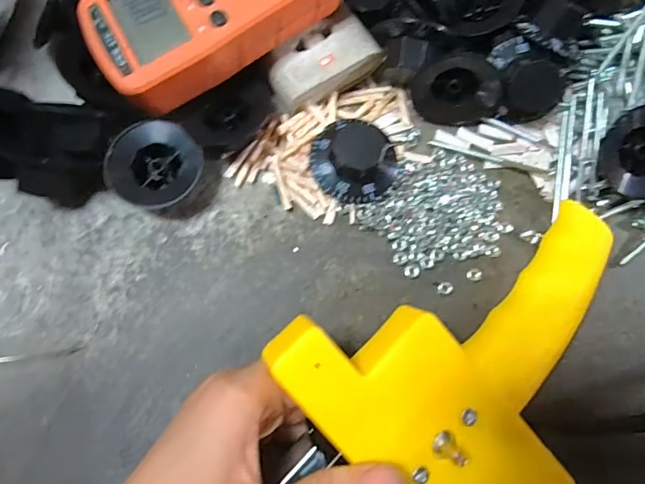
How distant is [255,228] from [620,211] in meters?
0.21

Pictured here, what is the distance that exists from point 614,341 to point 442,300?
93 millimetres

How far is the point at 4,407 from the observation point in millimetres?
222

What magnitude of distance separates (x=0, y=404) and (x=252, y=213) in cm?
15.1

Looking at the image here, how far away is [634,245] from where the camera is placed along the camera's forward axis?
25.4cm

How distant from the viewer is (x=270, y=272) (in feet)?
0.80

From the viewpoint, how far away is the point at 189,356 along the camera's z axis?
0.23 metres

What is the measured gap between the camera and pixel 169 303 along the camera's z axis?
0.24 metres

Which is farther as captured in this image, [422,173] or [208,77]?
[422,173]

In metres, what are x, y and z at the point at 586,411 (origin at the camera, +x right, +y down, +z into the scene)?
(0.135, 0.085, 0.244)

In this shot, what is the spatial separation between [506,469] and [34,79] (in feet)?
1.04

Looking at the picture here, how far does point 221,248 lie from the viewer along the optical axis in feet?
0.80

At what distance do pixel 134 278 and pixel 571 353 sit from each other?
0.769 feet

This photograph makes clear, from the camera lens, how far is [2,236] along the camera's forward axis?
241 millimetres

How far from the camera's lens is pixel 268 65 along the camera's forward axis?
0.802ft

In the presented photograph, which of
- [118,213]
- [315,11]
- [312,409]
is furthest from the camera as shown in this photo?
[118,213]

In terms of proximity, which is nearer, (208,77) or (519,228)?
(208,77)

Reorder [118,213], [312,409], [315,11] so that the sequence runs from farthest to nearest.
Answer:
[118,213]
[315,11]
[312,409]

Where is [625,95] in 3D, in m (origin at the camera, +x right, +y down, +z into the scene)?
(0.170, -0.083, 0.246)

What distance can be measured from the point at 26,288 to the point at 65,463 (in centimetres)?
8.7

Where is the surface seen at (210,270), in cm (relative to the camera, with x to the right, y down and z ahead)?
(-6.0, 1.4, 24.2)

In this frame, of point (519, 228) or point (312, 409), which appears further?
point (519, 228)

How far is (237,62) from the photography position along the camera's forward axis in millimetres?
227
